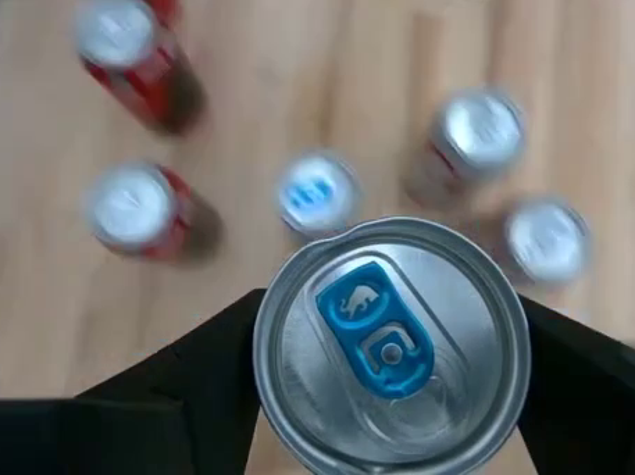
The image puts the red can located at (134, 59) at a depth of 296 mm.
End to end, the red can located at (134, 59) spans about 116 mm.
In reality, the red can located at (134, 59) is 58 mm wide.
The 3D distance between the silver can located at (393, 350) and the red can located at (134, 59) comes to 291 mm.
